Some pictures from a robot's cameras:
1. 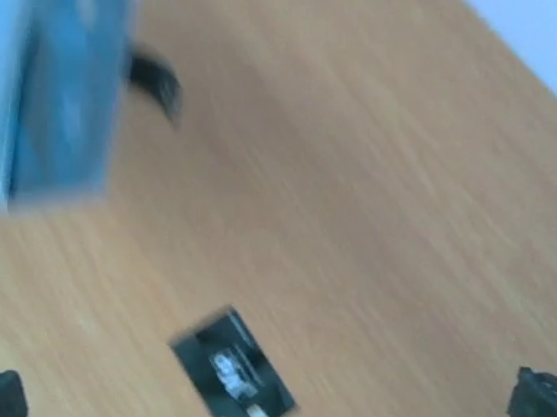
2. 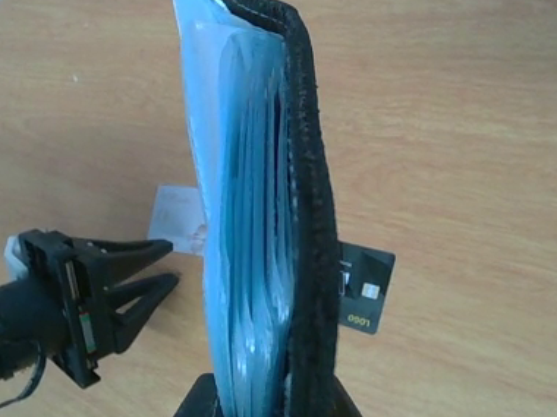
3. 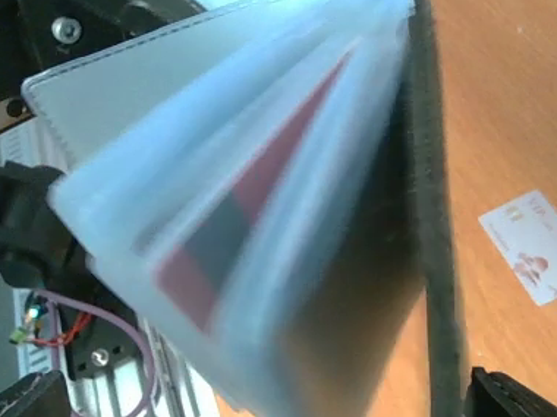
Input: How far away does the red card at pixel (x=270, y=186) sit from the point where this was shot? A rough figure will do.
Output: around 8 cm
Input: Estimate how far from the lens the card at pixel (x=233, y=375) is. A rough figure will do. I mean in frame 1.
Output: around 39 cm
